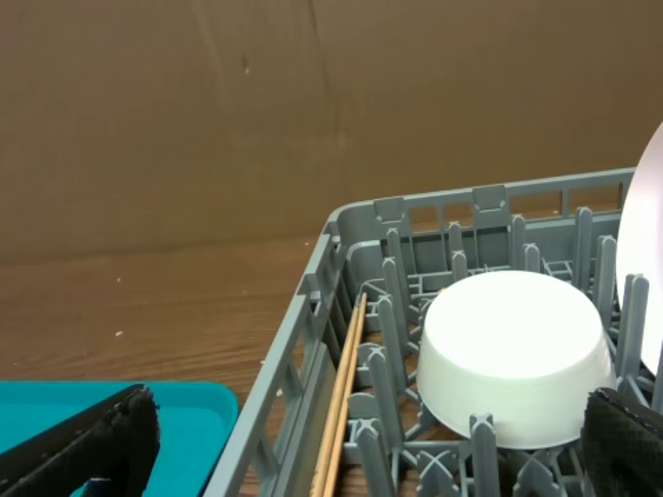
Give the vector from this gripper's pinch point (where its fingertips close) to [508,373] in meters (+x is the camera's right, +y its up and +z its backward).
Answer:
(0.081, -0.028, -0.122)

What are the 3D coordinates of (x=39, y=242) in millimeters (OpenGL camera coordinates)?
(-485, 11, -784)

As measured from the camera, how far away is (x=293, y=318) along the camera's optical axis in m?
0.287

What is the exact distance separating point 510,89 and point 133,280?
1.840 feet

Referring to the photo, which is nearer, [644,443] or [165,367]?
[644,443]

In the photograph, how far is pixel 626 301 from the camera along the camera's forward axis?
26.5 cm

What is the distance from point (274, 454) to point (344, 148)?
17.33 inches

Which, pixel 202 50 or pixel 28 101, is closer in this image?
pixel 202 50

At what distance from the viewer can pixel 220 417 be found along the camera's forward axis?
1.186ft

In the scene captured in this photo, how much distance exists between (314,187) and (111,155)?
0.305 m

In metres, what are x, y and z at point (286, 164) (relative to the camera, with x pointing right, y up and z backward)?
(-0.060, 0.115, -0.625)

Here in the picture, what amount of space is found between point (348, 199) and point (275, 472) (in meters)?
0.443

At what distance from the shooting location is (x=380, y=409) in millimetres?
265

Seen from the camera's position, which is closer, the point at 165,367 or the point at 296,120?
the point at 165,367

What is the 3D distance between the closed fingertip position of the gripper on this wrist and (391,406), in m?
0.181

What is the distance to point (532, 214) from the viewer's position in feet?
1.356

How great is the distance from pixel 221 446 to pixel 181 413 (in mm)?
62

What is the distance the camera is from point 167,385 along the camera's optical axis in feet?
1.284

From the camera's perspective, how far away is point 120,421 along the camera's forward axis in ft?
0.280

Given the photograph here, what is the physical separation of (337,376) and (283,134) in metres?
0.372

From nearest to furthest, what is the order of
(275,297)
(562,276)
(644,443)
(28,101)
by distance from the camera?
(644,443) → (562,276) → (275,297) → (28,101)

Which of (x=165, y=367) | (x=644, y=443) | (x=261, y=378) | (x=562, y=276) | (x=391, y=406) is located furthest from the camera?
(x=165, y=367)

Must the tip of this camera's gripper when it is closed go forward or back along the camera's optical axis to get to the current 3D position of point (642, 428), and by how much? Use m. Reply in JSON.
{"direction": "back", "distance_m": 0.024}

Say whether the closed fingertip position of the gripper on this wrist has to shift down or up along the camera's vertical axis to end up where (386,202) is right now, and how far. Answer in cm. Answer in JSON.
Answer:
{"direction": "up", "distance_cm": 8.0}

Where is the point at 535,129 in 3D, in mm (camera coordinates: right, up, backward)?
(253, 148, -535)

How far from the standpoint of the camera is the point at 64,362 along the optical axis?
0.496m

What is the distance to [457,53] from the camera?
1.697 feet
